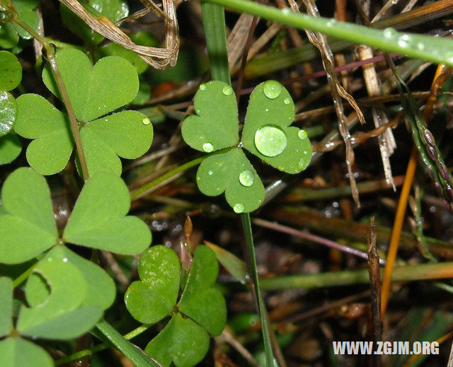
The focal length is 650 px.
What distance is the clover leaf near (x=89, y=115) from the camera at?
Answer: About 8.0 cm
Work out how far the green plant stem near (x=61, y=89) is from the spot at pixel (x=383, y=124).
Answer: About 4.5 cm
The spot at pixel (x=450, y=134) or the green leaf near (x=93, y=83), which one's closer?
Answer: The green leaf near (x=93, y=83)
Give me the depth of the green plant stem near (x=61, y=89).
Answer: About 7.6 cm
